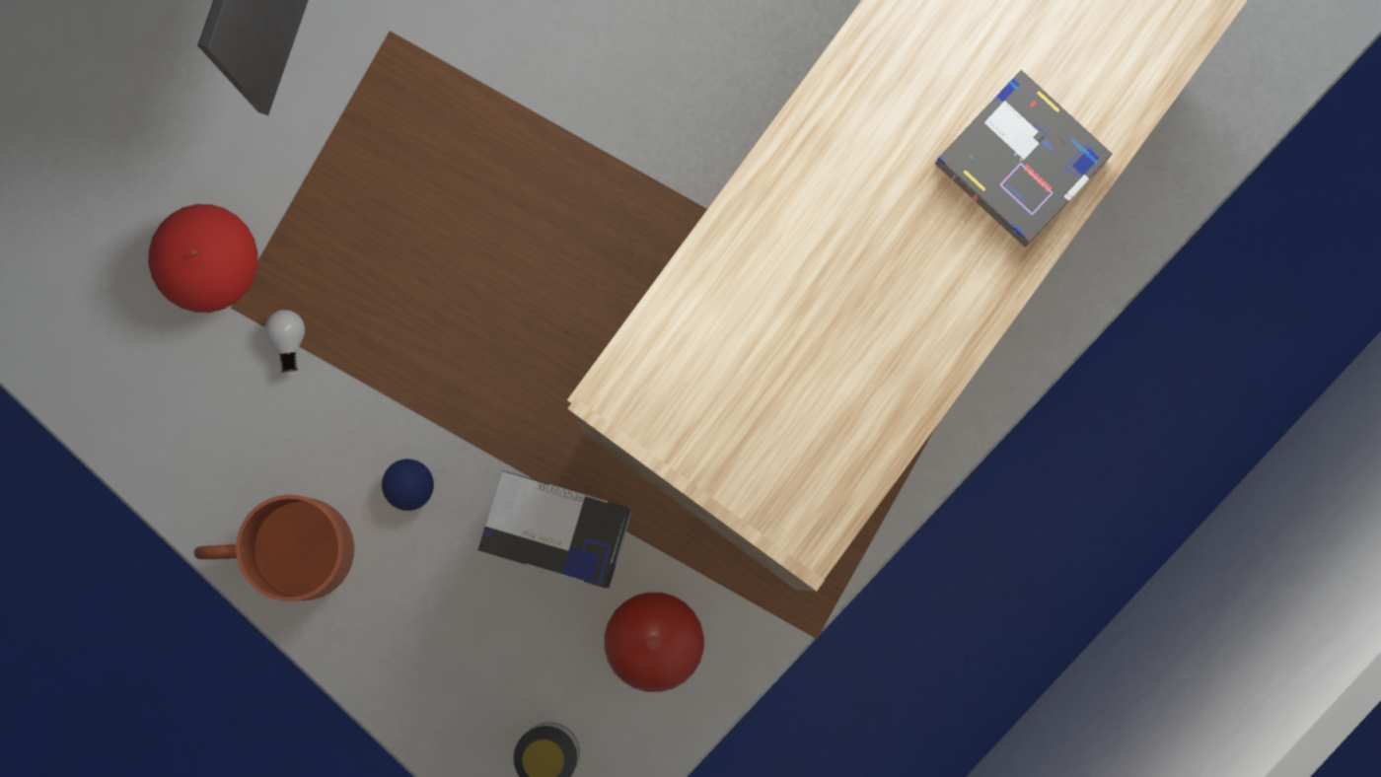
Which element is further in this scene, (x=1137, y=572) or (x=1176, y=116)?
(x=1137, y=572)

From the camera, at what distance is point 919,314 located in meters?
2.345

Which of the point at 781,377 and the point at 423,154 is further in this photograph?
the point at 423,154

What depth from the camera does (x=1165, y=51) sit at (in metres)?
2.354

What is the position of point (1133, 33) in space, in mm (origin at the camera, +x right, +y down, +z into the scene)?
(286, -230, 2355)

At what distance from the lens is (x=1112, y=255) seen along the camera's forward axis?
2796mm

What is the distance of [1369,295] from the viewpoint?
12.161 feet

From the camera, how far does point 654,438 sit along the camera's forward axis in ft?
7.679

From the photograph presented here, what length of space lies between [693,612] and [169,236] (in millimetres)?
484

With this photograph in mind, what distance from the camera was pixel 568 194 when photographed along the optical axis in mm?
2798

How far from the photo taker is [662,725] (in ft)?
9.109

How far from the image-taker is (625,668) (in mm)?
2719

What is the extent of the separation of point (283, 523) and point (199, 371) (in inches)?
5.25

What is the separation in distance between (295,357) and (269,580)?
0.171m

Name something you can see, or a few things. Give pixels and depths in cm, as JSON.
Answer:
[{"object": "bottle", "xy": [546, 751], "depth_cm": 265.8}, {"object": "ball", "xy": [407, 484], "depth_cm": 274.6}]

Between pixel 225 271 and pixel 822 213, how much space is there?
1.882ft

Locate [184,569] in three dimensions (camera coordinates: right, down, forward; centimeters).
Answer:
(-51.2, 18.3, 369.1)
